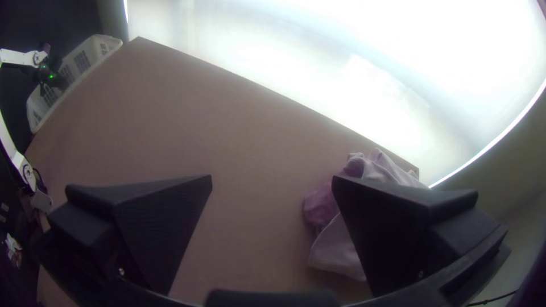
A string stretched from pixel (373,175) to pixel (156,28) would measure 106.4 centimeters.
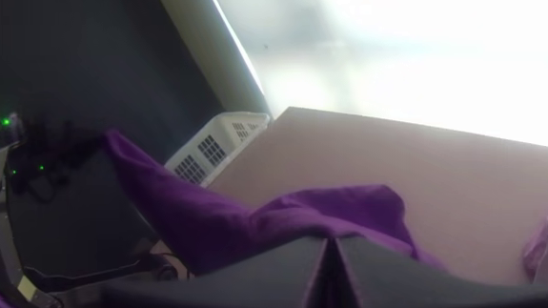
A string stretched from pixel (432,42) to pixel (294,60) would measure 57.8 centimeters.
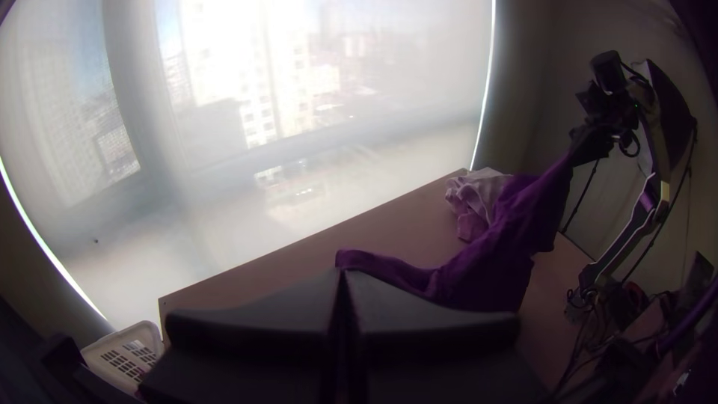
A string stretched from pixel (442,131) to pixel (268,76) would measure 77.0 centimeters.
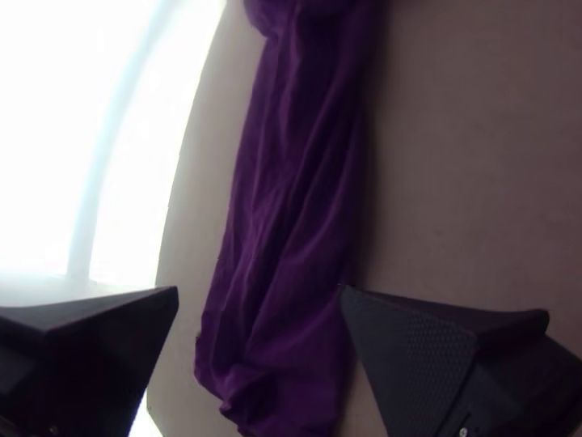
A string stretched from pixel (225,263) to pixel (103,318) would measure 23.3 centimeters.
